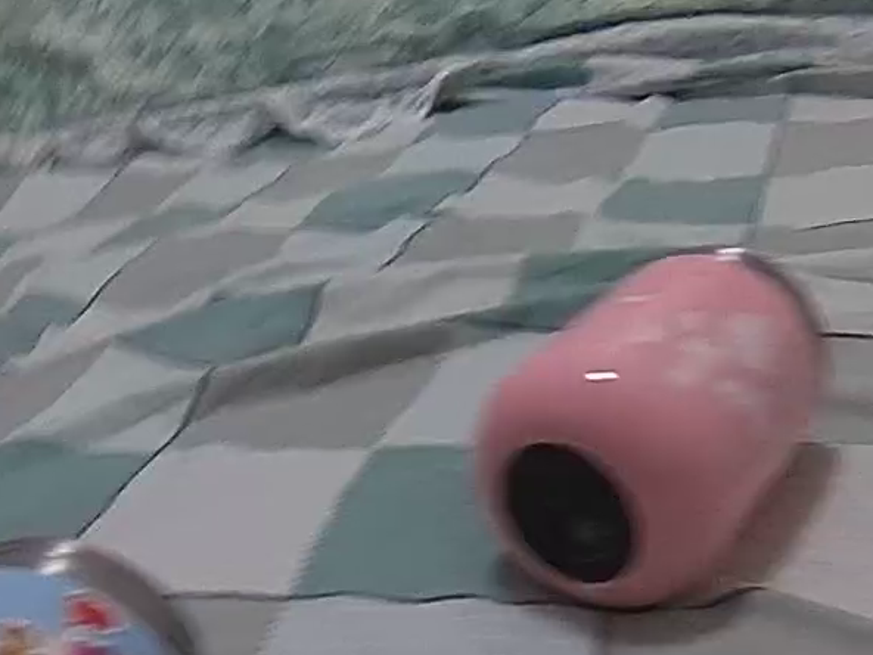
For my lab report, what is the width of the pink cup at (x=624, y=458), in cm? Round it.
8cm.
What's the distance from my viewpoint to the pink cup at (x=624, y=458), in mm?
289mm.
